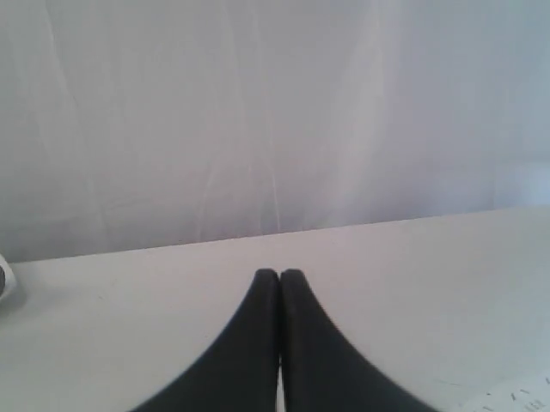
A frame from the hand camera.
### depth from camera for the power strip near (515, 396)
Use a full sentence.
The distance between the lens and the power strip near (515, 396) is 36.5cm.

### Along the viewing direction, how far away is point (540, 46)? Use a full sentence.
Measured from the camera, point (540, 46) is 72.2cm away.

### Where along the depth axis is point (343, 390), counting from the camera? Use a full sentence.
Measured from the camera, point (343, 390) is 6.4cm away.

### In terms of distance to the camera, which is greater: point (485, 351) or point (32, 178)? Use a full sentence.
Looking at point (485, 351) and point (32, 178), the one further back is point (32, 178).

